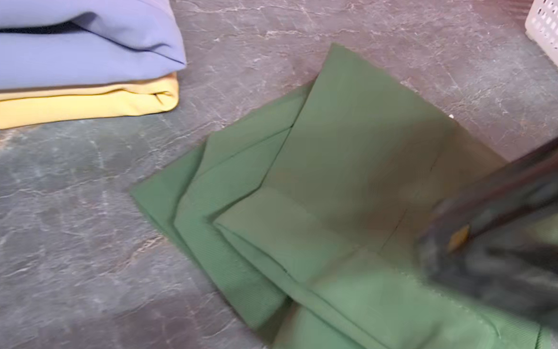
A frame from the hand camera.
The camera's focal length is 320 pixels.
Determine whether point [277, 308] is located at a distance greater than 30 cm from the camera. No.
Which sits in front relative to the camera, point [55, 106] or point [99, 269]? Point [99, 269], by the look of it.
how far point [294, 212] from point [277, 308]
Answer in centimetres. It comes to 5.3 cm.
From the camera, how far is point [249, 215] in centimetres? About 19.4 cm.
Please estimate how far point [345, 307] lies from point [249, 215]. Answer in centimetres. 7.4 cm or so.
Say whether point [294, 212] is located less than 10 cm from the camera that shot this. No.
